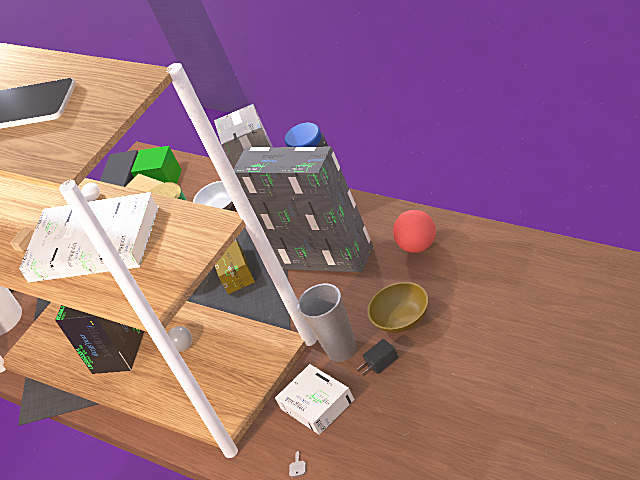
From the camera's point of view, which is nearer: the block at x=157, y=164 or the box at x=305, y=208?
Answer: the box
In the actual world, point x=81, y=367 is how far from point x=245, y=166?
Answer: 0.43 metres
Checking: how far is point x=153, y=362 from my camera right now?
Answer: 2.04 metres
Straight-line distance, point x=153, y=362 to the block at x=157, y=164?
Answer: 0.44 metres
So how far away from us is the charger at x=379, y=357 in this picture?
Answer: 1.87 metres
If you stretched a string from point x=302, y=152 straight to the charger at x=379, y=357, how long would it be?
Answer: 0.33 metres
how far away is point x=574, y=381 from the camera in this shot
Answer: 1.76 metres
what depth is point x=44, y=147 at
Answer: 1.60 metres
